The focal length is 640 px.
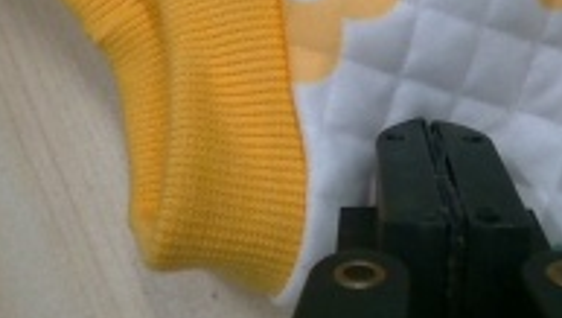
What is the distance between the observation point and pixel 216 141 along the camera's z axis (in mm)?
91

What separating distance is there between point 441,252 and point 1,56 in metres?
0.12

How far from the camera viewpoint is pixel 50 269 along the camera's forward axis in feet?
0.44

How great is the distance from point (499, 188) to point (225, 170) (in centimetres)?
3.8

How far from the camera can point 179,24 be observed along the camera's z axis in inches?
3.82

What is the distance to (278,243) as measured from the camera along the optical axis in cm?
9.1

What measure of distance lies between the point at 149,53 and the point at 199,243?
0.03m

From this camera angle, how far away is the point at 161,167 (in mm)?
95

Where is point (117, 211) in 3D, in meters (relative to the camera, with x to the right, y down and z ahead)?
(-0.032, 0.010, 0.134)

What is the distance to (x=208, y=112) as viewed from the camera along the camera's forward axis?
92 mm

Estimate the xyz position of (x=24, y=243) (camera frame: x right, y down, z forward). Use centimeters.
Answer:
(-5.1, 1.7, 13.7)

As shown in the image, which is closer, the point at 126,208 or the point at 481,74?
the point at 481,74

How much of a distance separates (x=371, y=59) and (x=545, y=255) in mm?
37

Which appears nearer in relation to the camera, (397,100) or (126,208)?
(397,100)

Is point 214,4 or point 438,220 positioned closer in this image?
point 438,220

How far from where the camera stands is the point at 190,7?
9.8cm

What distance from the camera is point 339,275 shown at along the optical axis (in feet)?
0.23

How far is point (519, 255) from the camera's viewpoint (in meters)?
0.07

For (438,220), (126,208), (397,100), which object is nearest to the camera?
(438,220)

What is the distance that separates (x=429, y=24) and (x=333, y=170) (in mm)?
25

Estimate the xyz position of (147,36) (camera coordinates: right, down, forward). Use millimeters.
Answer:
(-21, -20, 105)

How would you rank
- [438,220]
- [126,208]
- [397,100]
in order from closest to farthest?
[438,220] → [397,100] → [126,208]
